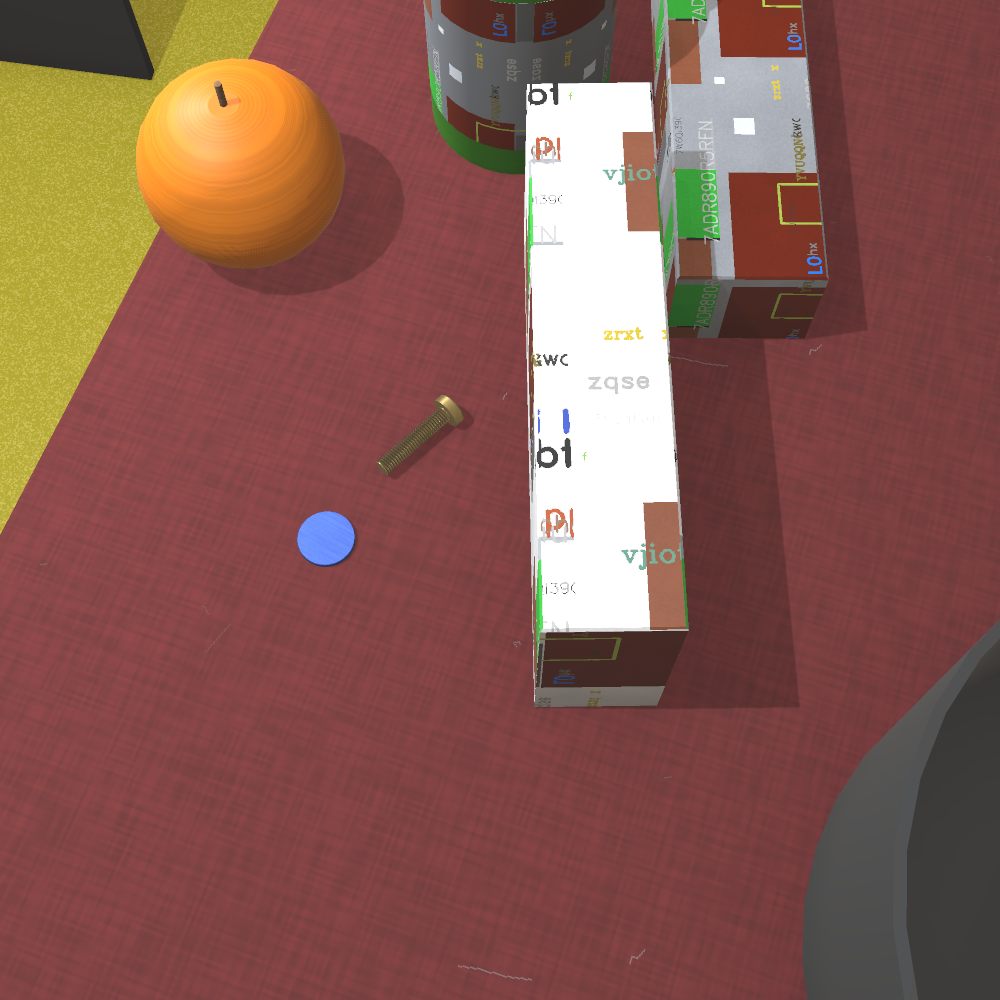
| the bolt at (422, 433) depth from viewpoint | 46.4 centimeters |
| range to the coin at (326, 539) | 45.6 centimeters |
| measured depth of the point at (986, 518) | 46.0 centimeters |
